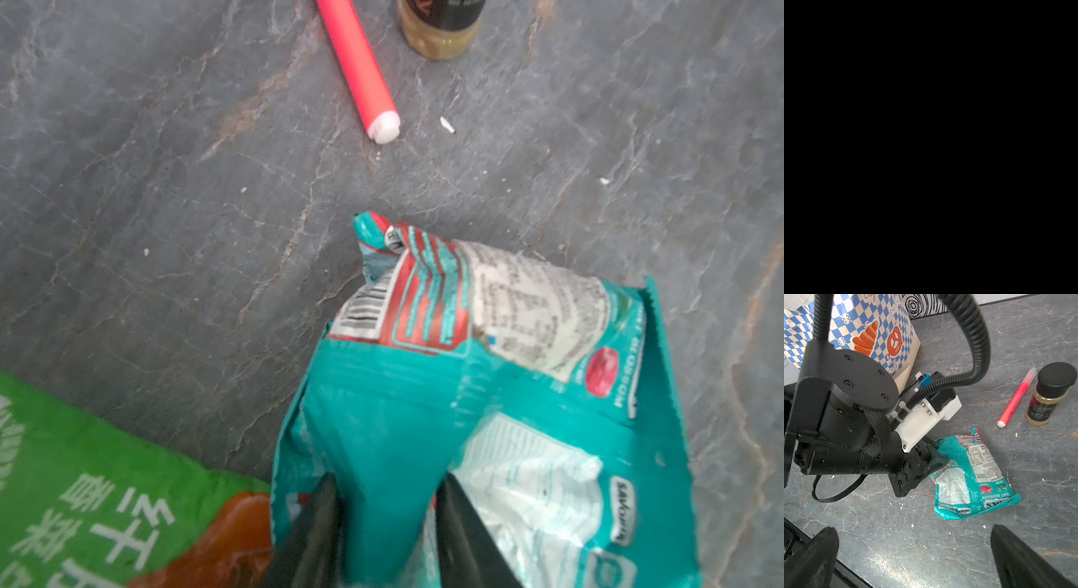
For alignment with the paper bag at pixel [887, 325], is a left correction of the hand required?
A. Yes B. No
A.
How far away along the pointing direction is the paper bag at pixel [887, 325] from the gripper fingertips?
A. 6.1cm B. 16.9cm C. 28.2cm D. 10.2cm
C.
